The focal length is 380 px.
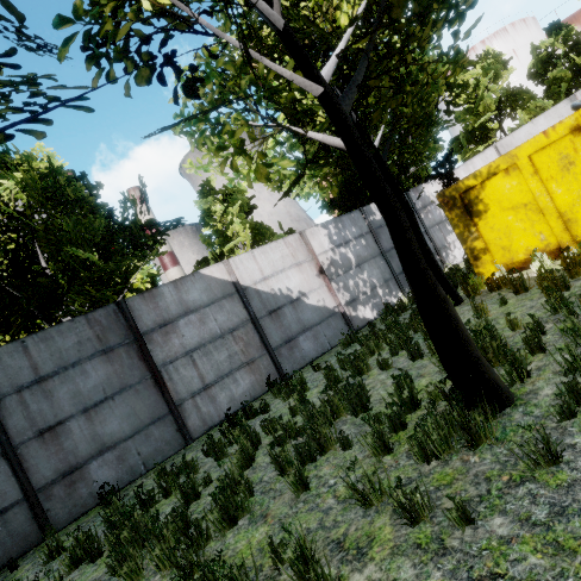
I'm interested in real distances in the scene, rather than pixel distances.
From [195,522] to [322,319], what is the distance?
7975 mm

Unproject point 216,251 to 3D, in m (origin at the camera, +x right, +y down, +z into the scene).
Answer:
(-3.60, -1.91, 18.69)

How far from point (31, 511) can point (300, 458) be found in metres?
6.02

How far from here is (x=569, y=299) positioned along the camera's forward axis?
5702 mm

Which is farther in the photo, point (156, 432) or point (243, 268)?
point (243, 268)

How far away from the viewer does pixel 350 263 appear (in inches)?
508

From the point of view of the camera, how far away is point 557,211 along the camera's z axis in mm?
7772

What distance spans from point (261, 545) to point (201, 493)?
93.3 inches

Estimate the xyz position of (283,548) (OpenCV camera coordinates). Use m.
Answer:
(-0.05, 2.14, 3.23)

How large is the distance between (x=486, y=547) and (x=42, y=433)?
8247 millimetres

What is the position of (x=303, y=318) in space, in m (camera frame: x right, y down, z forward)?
(0.40, 0.83, 11.46)

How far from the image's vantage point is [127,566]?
4.26 m

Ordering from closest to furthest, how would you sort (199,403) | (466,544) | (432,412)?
1. (466,544)
2. (432,412)
3. (199,403)

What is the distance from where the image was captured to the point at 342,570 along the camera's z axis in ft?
9.41

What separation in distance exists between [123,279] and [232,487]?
980cm

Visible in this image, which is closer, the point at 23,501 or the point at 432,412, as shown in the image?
the point at 432,412

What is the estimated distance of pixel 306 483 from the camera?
4207mm

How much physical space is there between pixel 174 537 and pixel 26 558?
14.9 ft

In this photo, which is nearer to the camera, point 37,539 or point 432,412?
point 432,412

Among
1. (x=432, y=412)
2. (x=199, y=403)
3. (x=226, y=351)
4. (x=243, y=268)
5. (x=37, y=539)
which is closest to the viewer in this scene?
(x=432, y=412)

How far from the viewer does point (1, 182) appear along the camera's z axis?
12.6m

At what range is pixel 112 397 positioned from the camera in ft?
28.0

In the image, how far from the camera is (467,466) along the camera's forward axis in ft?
10.7
